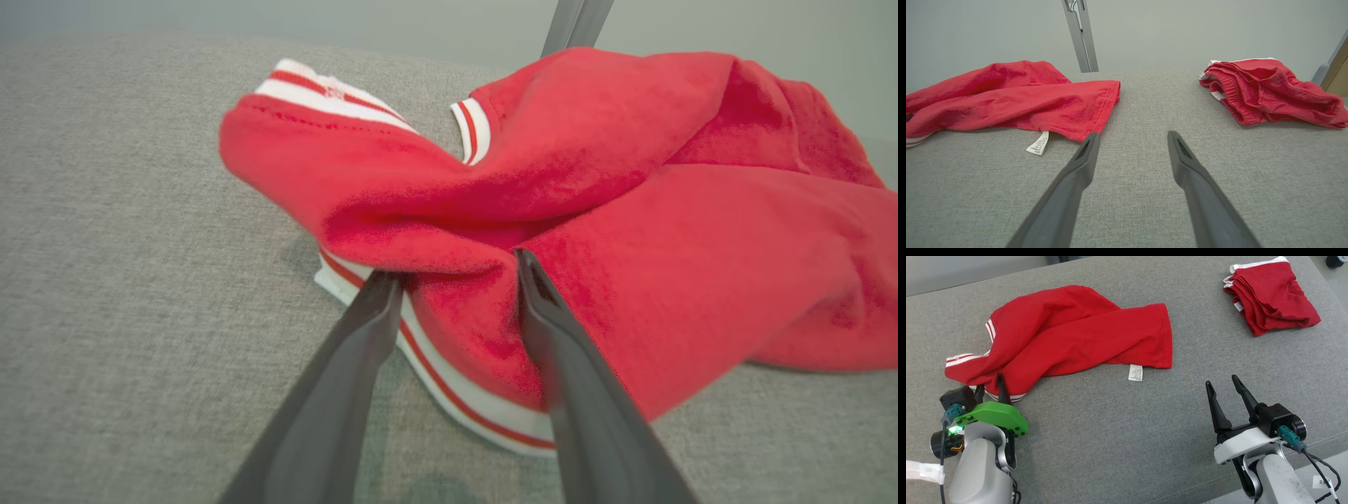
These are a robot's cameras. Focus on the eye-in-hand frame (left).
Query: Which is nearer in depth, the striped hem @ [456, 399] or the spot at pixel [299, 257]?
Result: It's the striped hem @ [456, 399].
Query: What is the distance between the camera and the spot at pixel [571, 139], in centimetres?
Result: Estimated at 11.5 centimetres.
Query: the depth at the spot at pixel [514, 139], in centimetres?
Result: Looks like 11.6 centimetres.
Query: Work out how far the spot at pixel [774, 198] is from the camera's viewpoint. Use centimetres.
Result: Somewhere near 13.4 centimetres.
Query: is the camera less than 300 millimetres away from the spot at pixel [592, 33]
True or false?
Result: false
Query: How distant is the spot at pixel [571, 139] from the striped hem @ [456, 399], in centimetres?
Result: Somewhere around 9.1 centimetres.
